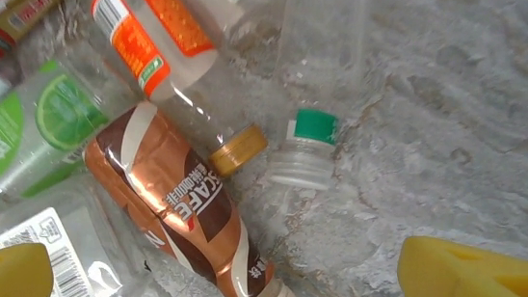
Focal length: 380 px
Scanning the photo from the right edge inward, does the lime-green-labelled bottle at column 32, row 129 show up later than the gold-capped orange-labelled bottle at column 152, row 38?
Yes.

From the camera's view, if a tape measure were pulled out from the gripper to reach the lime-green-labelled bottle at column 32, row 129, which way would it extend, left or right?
Left.

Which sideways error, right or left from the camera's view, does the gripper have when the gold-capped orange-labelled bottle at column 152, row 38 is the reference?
Right.

